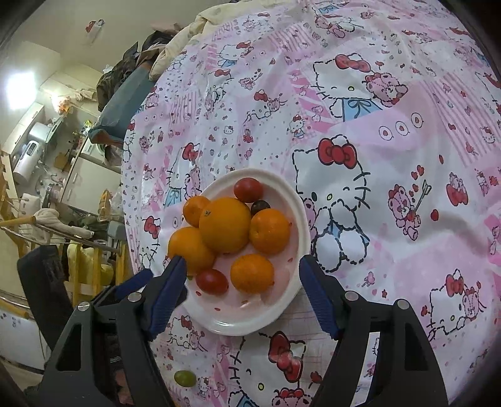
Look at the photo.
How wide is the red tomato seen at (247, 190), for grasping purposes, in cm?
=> I'd say 3.3 centimetres.
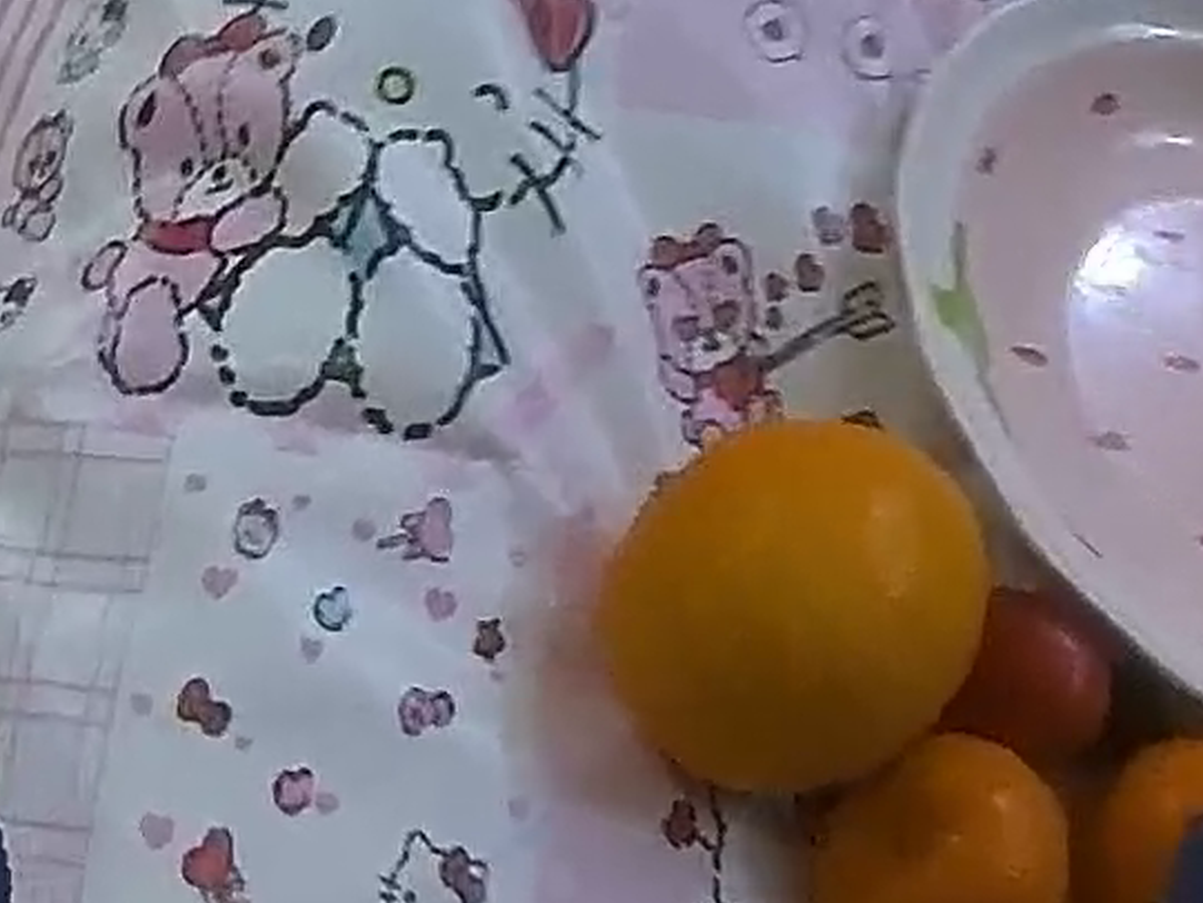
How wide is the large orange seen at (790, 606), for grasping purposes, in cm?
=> I'd say 6.3 centimetres.
